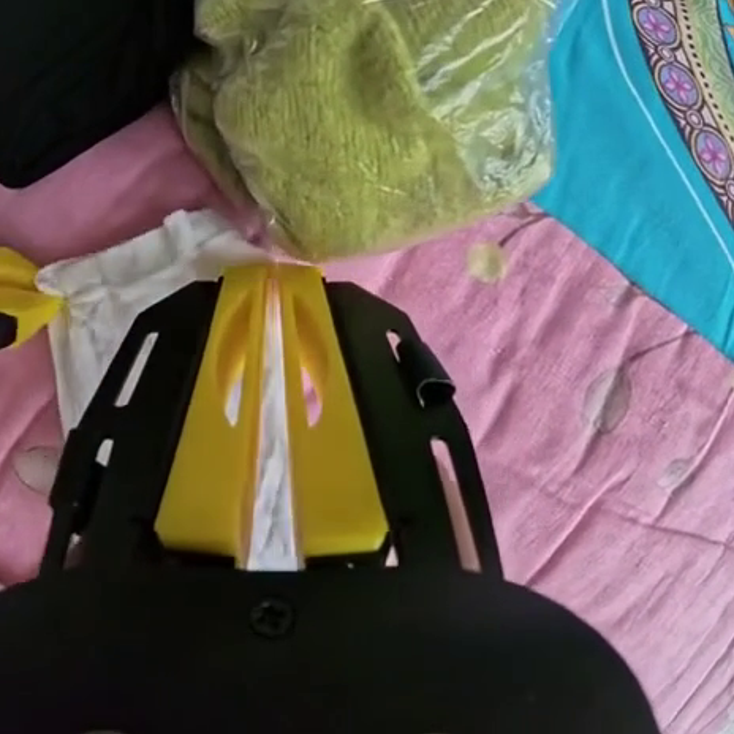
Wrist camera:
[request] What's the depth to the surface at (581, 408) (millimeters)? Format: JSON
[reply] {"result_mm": 181}
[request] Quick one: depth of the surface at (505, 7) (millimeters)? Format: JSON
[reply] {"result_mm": 82}
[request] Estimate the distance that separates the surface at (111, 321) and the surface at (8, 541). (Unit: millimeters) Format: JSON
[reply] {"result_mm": 141}
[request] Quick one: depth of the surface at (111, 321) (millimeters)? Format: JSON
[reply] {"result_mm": 173}
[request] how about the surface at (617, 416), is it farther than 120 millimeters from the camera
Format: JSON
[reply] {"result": true}
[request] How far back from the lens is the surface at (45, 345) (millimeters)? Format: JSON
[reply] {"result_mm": 175}
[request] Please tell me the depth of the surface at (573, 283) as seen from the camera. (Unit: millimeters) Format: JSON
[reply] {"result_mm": 179}
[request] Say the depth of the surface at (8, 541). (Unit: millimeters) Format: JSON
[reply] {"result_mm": 180}
